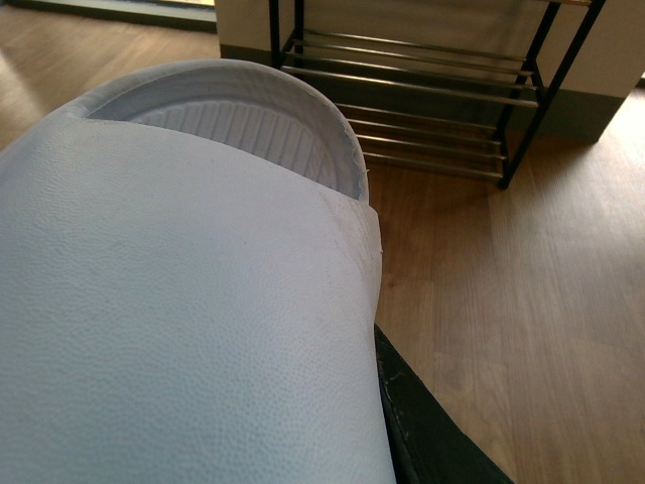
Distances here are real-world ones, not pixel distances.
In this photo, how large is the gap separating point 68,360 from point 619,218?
0.918 metres

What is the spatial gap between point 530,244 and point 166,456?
2.441 ft

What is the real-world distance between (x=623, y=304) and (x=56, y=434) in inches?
30.12

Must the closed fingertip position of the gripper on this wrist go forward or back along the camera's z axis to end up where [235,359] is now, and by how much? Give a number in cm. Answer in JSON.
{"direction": "back", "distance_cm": 3.1}

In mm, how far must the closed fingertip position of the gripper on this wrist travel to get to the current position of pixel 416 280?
554

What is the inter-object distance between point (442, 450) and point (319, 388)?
2.1cm

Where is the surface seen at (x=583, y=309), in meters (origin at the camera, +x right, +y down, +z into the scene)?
(0.402, 0.096, 0.615)

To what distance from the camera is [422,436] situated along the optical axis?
63mm

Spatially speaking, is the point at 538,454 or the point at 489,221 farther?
the point at 489,221

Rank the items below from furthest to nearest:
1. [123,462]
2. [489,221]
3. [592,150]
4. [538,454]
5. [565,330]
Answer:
[592,150] → [489,221] → [565,330] → [538,454] → [123,462]

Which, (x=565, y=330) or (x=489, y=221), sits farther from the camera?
(x=489, y=221)

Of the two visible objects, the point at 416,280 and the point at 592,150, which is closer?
the point at 416,280

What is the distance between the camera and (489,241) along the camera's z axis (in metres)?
0.697

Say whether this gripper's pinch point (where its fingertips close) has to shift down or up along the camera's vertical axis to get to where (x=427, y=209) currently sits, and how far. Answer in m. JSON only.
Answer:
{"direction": "up", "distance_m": 0.092}

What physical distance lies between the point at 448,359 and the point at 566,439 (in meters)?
0.163

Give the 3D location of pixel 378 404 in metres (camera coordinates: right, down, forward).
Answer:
(0.010, 0.027, 0.069)

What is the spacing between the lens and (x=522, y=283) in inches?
25.25

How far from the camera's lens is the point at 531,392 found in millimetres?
528

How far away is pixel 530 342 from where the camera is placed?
0.577 m

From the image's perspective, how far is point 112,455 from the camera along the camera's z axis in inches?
2.43

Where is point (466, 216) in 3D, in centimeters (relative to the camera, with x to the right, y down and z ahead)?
(26.3, -5.6, 73.5)

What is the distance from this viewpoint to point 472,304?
61.3 cm

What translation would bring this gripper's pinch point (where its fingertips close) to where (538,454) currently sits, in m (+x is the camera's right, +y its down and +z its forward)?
(0.252, 0.228, 0.379)

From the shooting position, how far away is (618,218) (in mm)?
754

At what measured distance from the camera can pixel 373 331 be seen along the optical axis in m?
0.074

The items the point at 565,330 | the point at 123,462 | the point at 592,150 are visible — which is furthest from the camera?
the point at 592,150
